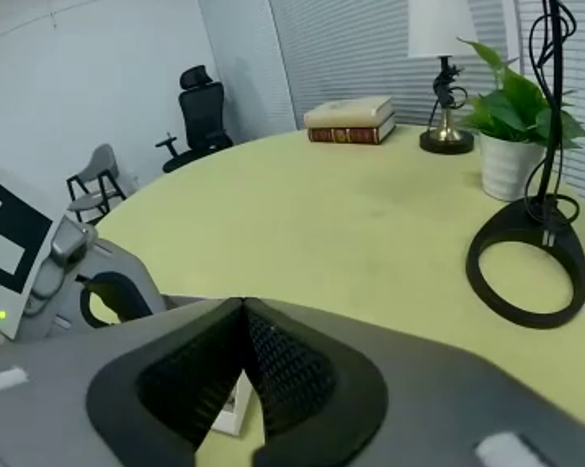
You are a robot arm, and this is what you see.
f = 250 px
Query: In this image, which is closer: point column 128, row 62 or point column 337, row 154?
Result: point column 337, row 154
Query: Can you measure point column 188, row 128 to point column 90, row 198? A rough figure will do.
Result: 108 centimeters
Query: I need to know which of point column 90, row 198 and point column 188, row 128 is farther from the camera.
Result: point column 188, row 128
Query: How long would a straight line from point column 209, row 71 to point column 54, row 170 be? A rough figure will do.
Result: 185 centimeters
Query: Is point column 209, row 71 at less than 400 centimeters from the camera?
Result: yes
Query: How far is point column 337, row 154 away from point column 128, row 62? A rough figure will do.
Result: 228 centimeters
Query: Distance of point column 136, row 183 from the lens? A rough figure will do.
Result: 214 centimeters
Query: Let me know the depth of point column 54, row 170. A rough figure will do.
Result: 162 centimeters
